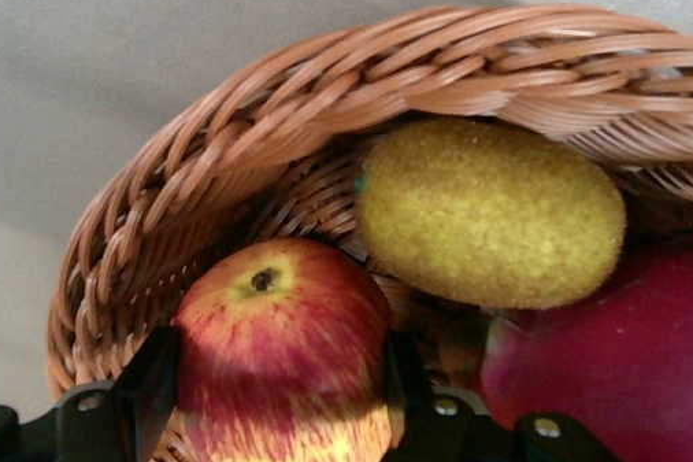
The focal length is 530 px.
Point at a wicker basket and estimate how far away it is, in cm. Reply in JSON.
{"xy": [214, 140], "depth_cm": 11.9}
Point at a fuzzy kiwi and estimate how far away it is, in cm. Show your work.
Position in the image: (490, 210)
Edge pixels: (357, 192), (623, 237)
Apparent size = √((623 − 357)² + (237 − 192)²) = 270 px
Real size ≈ 6.3 cm
Distance = focal length × real size / apparent size = 530 × 6.3 / 270 = 12.4 cm
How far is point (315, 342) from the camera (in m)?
0.137
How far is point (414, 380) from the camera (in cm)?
12.7
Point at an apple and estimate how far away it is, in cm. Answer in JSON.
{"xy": [277, 359], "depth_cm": 13.5}
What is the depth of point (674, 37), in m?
0.102
